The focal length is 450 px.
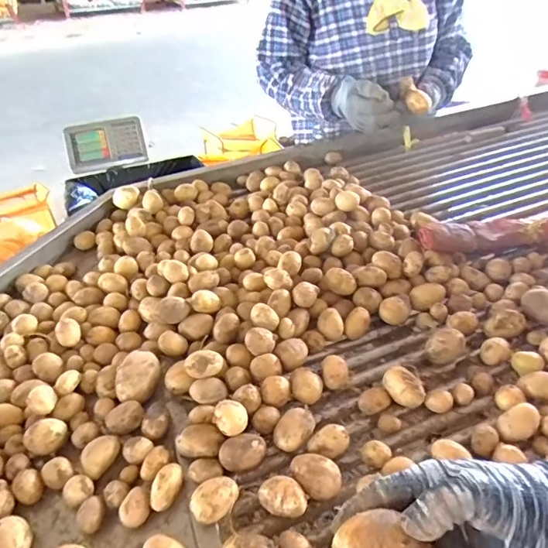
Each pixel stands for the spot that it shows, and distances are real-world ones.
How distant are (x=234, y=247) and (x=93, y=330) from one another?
0.894 ft

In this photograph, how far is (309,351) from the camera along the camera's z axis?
25.07 inches

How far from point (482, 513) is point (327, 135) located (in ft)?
3.153

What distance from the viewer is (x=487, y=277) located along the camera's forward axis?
2.287 ft

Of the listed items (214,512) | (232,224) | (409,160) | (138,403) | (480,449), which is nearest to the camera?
(214,512)

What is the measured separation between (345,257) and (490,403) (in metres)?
0.316

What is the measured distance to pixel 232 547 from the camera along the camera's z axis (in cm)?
43.0

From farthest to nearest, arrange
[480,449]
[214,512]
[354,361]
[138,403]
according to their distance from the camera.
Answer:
1. [354,361]
2. [138,403]
3. [480,449]
4. [214,512]

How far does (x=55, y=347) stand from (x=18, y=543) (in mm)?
275

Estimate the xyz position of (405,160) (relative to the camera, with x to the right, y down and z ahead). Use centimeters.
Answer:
(31.3, -26.9, 105.9)

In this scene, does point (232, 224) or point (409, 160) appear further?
point (409, 160)

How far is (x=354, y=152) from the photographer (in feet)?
3.590

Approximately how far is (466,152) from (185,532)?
3.204 ft

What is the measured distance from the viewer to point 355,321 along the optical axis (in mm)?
644

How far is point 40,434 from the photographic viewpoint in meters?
0.542

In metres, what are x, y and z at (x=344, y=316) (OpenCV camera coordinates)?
(0.102, 0.063, 0.651)

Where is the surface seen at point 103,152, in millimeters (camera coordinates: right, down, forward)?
(-569, -404, 1491)

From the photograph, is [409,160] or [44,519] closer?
[44,519]

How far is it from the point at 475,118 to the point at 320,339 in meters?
0.820

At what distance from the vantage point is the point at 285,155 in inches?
41.20

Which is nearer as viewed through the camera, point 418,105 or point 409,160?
point 418,105

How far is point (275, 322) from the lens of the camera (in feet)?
2.050

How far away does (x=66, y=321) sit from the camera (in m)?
0.663
